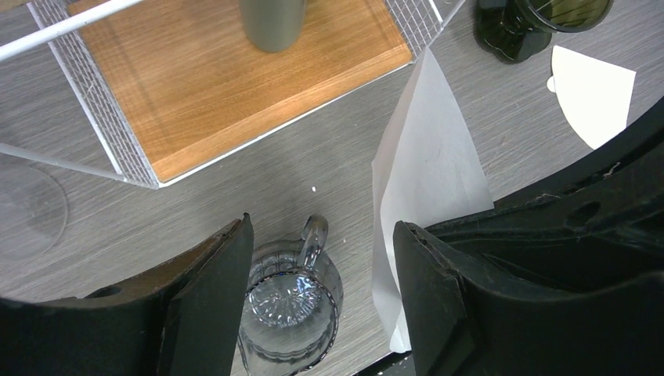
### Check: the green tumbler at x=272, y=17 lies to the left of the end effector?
yes

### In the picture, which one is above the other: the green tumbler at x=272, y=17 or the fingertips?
the green tumbler at x=272, y=17

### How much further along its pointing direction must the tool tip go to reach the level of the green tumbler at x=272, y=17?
around 20.8 cm

